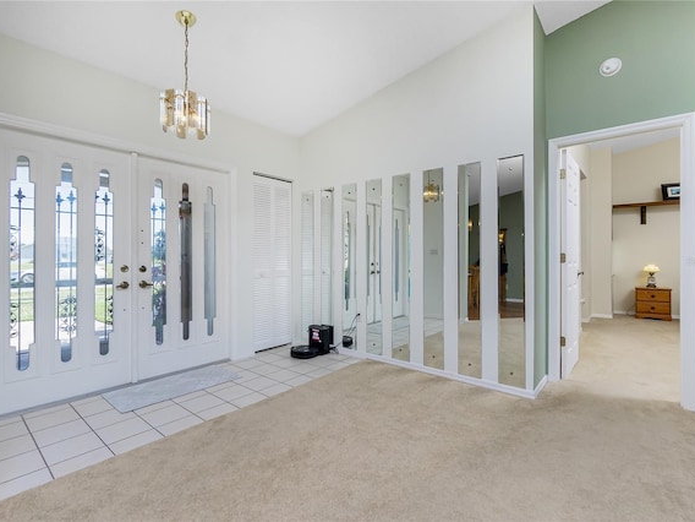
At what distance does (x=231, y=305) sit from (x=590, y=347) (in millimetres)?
4559

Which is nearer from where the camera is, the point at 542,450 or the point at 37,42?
the point at 542,450

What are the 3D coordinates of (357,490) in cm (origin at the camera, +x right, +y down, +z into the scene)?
(5, 116, 175)

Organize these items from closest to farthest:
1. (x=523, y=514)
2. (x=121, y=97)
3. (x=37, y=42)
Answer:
(x=523, y=514), (x=37, y=42), (x=121, y=97)

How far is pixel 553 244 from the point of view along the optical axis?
3.23 m

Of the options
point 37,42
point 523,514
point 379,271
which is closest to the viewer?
point 523,514

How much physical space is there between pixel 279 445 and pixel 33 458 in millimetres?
1435

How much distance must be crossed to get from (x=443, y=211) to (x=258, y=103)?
228cm

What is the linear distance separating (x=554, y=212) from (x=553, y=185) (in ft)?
0.81

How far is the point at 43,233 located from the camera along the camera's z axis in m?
2.66

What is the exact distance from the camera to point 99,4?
90.1 inches

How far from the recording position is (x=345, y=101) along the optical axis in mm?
3936

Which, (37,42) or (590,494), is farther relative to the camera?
(37,42)

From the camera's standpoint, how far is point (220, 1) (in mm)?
2399

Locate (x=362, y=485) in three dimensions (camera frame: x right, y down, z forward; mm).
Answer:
(77, 1158, 1783)

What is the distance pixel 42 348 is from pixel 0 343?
248 mm

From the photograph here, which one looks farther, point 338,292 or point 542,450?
point 338,292

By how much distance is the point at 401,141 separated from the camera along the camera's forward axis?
3.66m

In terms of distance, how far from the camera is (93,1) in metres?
2.26

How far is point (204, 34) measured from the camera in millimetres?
2683

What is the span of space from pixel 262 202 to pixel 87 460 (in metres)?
2.96

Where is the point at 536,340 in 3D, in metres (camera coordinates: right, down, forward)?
(1.61, 0.67, 2.99)

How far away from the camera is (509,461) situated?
2.02m
